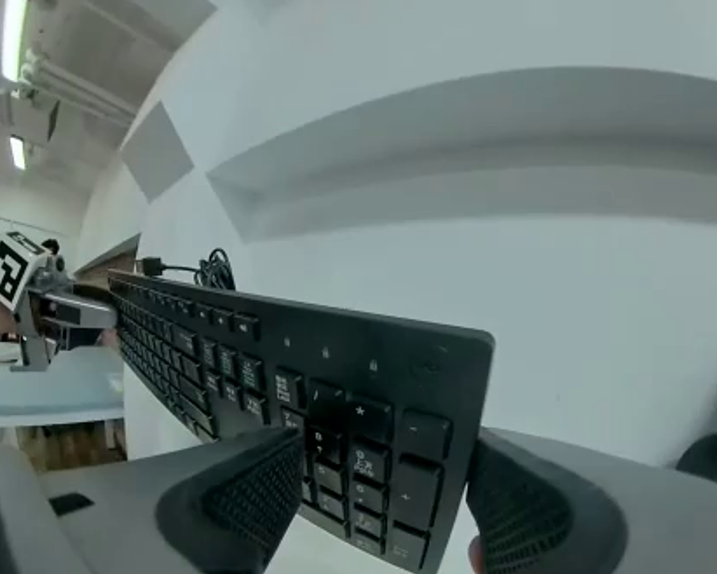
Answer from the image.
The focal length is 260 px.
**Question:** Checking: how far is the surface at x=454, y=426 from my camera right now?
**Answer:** Depth: 2.5 inches.

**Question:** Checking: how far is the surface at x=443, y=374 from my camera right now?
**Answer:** Depth: 2.6 inches.

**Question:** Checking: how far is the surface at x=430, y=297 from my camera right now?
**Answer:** Depth: 17.0 inches.

